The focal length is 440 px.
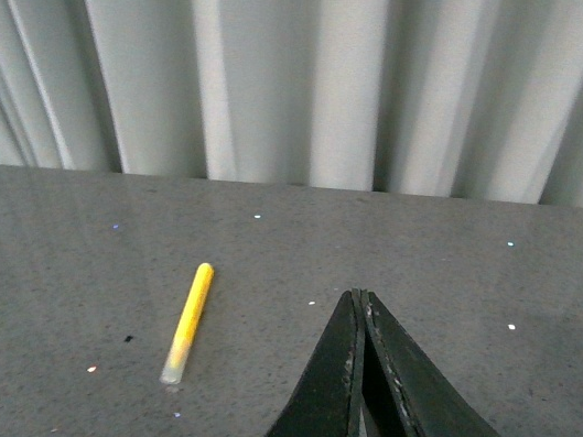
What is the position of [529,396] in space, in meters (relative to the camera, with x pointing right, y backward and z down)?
(0.194, -0.348, 0.145)

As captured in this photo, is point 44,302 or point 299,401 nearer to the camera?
point 299,401

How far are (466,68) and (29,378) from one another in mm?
531

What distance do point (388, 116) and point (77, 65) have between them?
410 mm

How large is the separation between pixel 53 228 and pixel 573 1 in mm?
639

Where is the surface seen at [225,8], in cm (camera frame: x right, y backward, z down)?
(-7.2, -48.3, -23.1)

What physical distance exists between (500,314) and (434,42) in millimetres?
311

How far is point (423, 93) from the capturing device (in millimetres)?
534

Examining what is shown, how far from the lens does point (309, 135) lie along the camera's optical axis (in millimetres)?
609

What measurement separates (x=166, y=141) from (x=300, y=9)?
253 millimetres

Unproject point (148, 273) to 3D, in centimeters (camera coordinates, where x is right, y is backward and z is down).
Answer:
(-14.8, -46.3, 5.7)

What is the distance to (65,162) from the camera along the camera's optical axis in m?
0.632

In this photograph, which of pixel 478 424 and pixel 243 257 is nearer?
pixel 478 424

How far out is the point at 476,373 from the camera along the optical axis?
0.366 meters

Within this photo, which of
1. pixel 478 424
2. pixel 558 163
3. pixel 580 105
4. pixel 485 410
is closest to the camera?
pixel 478 424

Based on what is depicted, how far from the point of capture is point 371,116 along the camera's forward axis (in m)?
0.555

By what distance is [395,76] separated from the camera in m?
0.561

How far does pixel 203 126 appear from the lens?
24.07 inches

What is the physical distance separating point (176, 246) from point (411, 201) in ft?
1.028

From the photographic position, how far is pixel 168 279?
0.455m

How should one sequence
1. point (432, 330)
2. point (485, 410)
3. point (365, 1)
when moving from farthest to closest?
point (365, 1), point (432, 330), point (485, 410)

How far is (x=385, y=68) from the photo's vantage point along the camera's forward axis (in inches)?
21.88

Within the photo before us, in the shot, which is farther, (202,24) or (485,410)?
(202,24)
